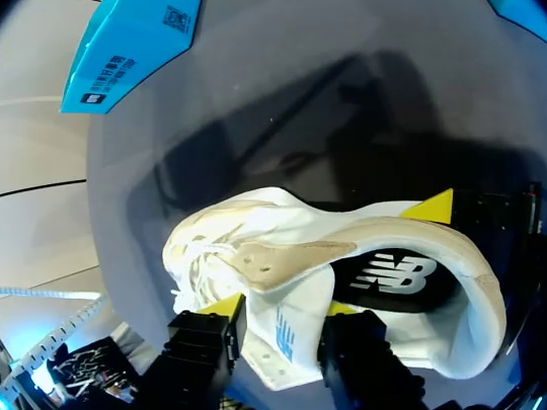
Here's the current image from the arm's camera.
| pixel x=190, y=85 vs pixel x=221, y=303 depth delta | 13.3 cm |
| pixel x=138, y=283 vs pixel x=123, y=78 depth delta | 12.3 cm |
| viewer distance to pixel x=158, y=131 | 27.4 cm |
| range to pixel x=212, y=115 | 22.3 cm |
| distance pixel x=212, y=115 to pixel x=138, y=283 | 39.1 cm |
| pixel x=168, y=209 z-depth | 28.0 cm |
